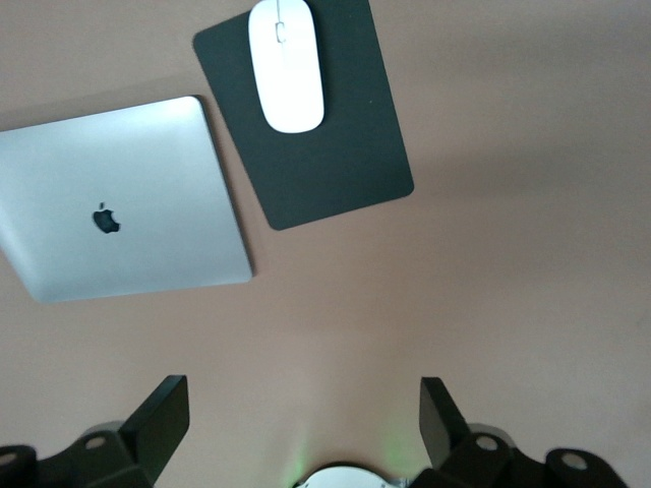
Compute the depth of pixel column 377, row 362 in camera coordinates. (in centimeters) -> 53 centimeters
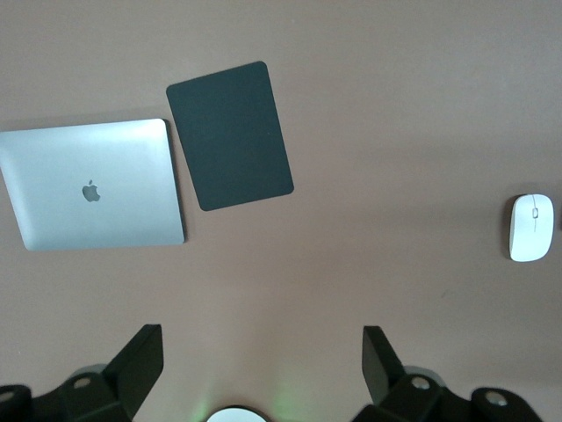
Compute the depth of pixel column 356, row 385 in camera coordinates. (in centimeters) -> 66 centimeters
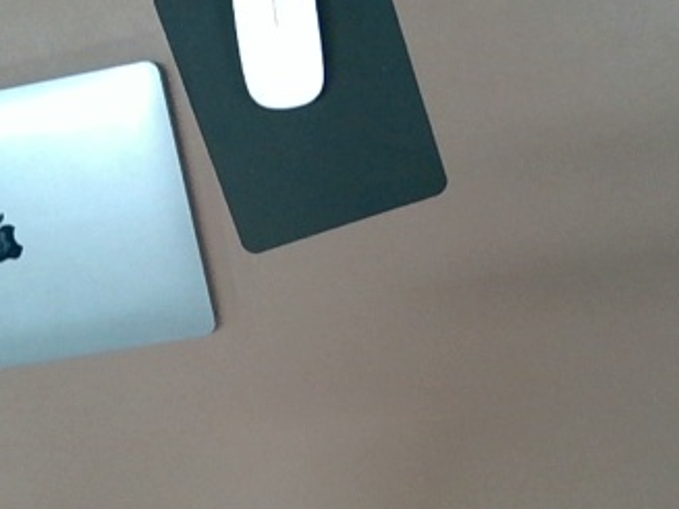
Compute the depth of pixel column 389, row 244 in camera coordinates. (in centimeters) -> 62 centimeters
